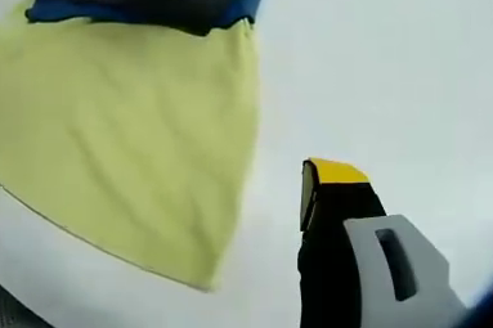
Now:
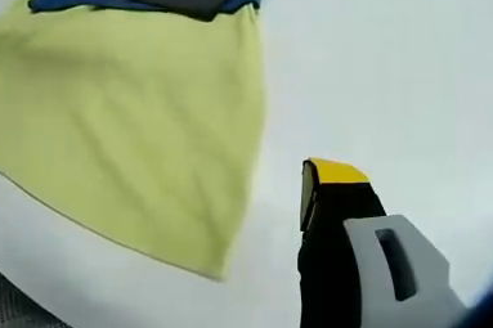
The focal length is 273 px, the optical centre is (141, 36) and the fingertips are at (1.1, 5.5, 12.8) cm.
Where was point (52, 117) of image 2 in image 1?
[48, 127]
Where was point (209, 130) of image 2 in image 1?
[202, 144]
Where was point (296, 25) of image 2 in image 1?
[291, 38]
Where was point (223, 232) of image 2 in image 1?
[213, 245]
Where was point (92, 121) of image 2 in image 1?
[87, 132]
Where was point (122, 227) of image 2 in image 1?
[114, 238]
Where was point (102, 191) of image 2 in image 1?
[95, 202]
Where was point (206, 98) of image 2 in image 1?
[200, 113]
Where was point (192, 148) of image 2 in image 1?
[185, 162]
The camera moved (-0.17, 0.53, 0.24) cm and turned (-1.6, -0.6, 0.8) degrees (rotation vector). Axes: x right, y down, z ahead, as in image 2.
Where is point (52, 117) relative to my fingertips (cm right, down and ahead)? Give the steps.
Same point in image 1: (48, 127)
Lens distortion: too large to triangulate
Depth ≈ 21.5 cm
Right of the camera ≈ -7.5 cm
Down from the camera ≈ 6.9 cm
Offset = (right, down, depth) − fingertips = (-7.5, 6.9, 21.5) − (1.1, 5.5, 12.8) = (-8.6, 1.4, 8.7) cm
Between the fingers? no
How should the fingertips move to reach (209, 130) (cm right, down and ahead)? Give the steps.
Same point in image 1: (202, 144)
Lens distortion: small
Corrected for the turn = (202, 144) rotated by (1.6, 0.6, -0.8) degrees = (206, 135)
Parallax in y = 135 − 130 = 5 px, too small to triangulate
Depth ≈ 18.0 cm
Right of the camera ≈ 4.8 cm
Down from the camera ≈ 6.7 cm
Offset = (right, down, depth) − fingertips = (4.8, 6.7, 18.0) − (1.1, 5.5, 12.8) = (3.7, 1.2, 5.2) cm
Between the fingers? no
